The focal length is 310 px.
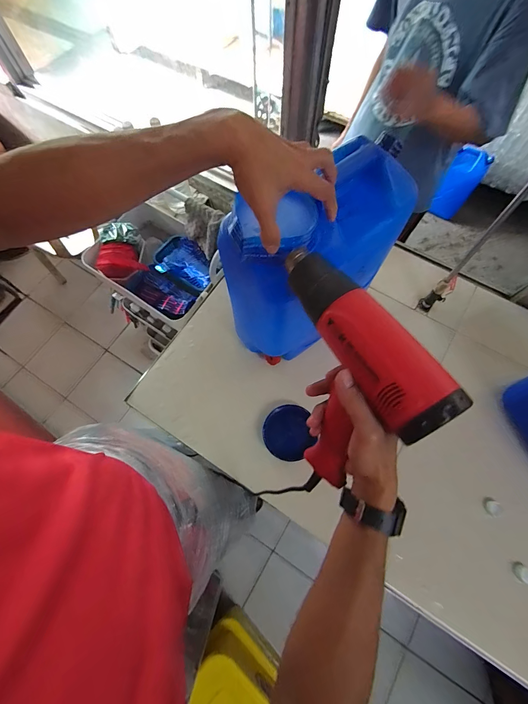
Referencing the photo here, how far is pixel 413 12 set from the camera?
777 millimetres

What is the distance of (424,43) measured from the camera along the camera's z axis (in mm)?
777

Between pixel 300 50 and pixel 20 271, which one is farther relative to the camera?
pixel 20 271

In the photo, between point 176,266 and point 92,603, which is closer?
point 92,603

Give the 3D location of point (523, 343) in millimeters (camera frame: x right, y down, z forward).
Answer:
(660, -22, 785)

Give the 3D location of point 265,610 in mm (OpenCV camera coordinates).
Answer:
(4, 963, 1151)

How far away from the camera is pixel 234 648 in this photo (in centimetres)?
95.1

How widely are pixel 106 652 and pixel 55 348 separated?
5.890 ft

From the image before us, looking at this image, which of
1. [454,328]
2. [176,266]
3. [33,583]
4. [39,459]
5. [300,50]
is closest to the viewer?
[33,583]

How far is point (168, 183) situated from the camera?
1.025ft

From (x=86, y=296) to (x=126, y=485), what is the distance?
5.513 feet

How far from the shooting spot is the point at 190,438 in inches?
27.93

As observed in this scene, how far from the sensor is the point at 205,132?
0.917 feet

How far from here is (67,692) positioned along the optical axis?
0.567ft

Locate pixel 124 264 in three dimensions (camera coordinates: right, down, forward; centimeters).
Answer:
(-42.2, -26.3, 93.2)

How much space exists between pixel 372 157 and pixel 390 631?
67.00 inches

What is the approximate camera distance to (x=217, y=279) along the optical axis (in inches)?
34.83

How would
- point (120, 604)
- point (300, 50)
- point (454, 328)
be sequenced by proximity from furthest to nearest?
point (454, 328)
point (300, 50)
point (120, 604)

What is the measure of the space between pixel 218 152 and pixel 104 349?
1.613m

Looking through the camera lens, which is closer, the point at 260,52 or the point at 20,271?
the point at 20,271

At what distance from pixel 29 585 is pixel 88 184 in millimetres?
311

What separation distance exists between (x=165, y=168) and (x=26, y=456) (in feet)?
0.987

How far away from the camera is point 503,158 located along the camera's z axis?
1835 millimetres
